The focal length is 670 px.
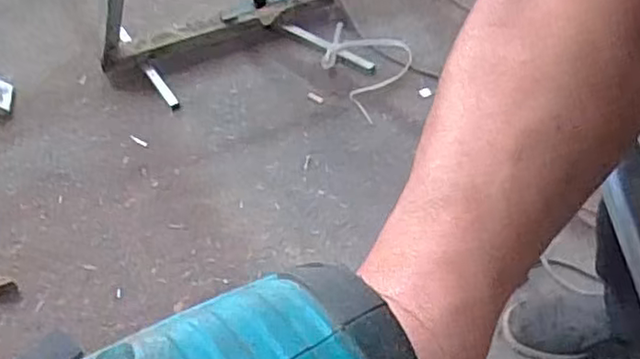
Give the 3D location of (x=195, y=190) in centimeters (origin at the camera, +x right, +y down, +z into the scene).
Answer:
(-23.7, 2.1, 126.9)

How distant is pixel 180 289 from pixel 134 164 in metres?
0.304

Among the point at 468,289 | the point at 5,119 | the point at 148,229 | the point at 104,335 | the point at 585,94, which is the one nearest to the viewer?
the point at 468,289

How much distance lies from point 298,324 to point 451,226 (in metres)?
0.113

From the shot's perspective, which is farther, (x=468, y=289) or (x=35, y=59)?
(x=35, y=59)

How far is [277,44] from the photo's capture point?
153.6 cm

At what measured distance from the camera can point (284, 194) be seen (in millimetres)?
1265

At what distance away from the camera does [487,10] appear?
28.3 centimetres

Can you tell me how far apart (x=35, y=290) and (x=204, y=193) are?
341 millimetres

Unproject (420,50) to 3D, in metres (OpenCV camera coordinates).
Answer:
(0.224, -0.287, 1.514)

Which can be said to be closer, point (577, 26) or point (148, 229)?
point (577, 26)

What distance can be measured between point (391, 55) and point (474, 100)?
1280 mm

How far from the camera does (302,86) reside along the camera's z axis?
4.771 ft

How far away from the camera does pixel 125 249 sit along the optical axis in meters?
1.188

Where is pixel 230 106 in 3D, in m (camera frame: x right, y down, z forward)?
(-0.191, -0.153, 1.424)

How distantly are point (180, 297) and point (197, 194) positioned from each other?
0.701ft

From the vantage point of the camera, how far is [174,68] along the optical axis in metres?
1.467

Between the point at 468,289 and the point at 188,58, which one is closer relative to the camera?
the point at 468,289

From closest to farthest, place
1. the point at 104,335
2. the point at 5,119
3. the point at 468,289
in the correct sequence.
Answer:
1. the point at 468,289
2. the point at 104,335
3. the point at 5,119

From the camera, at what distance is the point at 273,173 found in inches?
51.32

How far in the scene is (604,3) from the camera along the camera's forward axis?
26.4 centimetres

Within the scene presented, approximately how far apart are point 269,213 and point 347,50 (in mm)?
465

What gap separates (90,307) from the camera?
1111mm
